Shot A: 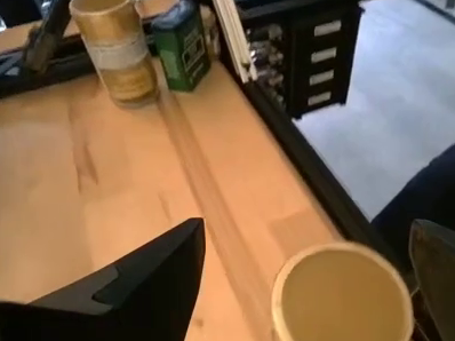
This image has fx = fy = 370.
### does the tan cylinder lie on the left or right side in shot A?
left

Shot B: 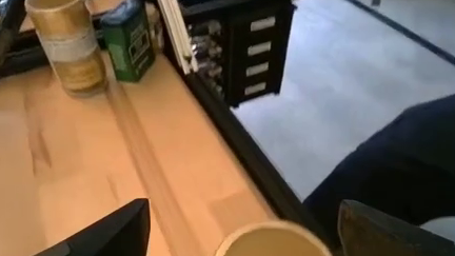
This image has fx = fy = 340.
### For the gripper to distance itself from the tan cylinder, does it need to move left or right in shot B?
right

